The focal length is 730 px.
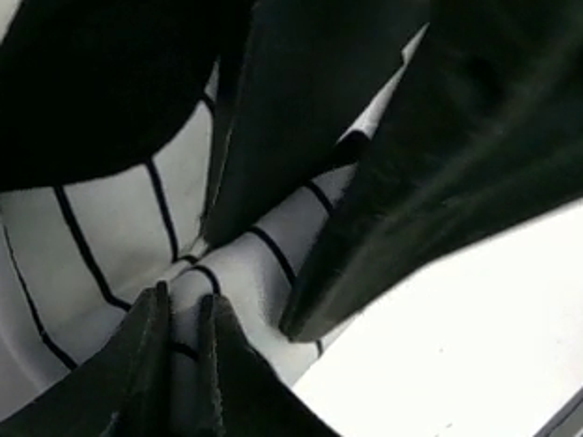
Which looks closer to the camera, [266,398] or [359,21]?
[266,398]

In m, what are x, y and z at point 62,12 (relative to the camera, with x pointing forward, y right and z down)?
(0.139, -0.045, -0.040)

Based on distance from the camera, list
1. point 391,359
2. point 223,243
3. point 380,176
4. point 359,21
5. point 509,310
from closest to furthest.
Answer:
1. point 380,176
2. point 359,21
3. point 223,243
4. point 391,359
5. point 509,310

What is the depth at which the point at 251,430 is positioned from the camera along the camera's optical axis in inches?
3.14

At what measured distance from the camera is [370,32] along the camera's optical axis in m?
0.141

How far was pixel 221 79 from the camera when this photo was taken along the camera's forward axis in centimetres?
13.7

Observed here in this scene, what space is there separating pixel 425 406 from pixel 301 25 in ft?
0.495

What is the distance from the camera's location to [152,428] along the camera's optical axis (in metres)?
0.079

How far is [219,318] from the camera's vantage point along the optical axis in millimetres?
124

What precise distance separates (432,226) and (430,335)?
0.113 meters

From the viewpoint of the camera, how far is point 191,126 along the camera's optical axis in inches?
6.50

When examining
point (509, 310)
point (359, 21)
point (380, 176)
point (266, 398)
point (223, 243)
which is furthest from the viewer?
point (509, 310)

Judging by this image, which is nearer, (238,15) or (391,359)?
(238,15)

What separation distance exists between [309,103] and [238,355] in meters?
0.058

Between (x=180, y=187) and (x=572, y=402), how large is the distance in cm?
22.2

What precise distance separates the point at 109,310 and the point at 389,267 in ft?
0.191

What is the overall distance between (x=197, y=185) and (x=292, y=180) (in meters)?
0.023

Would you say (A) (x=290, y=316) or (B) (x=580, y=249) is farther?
(B) (x=580, y=249)

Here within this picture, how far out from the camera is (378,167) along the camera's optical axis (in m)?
0.113

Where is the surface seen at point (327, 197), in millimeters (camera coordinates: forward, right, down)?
(165, 8, -5)

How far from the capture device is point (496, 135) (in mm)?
97

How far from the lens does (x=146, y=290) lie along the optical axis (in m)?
0.144

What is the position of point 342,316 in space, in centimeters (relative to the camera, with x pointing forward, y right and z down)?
(14.5, 1.0, 1.9)
